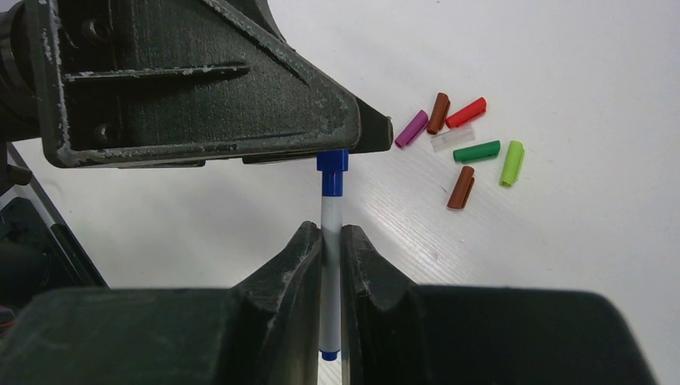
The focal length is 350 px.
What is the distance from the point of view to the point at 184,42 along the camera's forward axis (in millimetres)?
100

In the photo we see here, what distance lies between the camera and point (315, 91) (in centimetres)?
9.5

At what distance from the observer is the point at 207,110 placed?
9.9cm

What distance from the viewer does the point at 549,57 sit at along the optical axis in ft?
1.11

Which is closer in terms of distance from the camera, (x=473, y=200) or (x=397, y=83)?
(x=473, y=200)

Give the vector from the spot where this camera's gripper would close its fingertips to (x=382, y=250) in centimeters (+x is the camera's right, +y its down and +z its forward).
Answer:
(4.4, 3.6, 16.5)

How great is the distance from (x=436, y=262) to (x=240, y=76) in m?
0.25

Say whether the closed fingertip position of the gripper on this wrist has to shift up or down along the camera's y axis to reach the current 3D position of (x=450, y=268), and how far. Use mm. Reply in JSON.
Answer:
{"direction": "down", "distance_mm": 49}

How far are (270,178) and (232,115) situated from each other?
0.26 m

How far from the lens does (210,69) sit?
0.323ft

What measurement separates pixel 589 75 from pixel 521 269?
7.82 inches

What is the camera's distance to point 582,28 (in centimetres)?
34.1

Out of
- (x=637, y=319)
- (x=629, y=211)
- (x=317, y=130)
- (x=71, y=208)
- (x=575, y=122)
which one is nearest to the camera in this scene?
(x=317, y=130)

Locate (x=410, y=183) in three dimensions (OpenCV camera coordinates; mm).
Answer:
(69, -7, 328)

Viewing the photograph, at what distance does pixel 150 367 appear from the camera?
2.9 cm

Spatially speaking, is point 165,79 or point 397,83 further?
point 397,83

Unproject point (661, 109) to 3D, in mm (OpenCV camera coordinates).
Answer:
(287, -72, 304)

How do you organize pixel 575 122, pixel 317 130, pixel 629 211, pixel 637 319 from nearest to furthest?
pixel 317 130 → pixel 637 319 → pixel 629 211 → pixel 575 122

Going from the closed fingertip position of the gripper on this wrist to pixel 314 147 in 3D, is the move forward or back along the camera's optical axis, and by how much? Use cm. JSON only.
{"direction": "back", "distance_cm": 5.1}

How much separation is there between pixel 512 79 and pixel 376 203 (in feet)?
0.60

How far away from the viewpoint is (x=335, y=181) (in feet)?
0.46

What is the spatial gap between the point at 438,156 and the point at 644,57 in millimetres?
212

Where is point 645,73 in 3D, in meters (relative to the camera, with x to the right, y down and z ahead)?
(0.285, -0.108, 0.316)

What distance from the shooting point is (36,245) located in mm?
375

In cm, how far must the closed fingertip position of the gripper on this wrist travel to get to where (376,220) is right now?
17.9

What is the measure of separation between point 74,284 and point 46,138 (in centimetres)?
34.2
